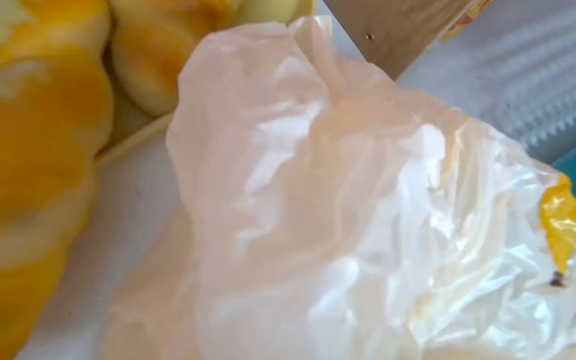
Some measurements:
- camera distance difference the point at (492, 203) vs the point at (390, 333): 22 mm.
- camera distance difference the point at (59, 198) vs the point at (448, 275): 52 mm.
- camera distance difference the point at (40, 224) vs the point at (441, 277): 49 mm.
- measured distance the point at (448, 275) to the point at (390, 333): 27 mm.
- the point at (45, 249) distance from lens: 137 mm.
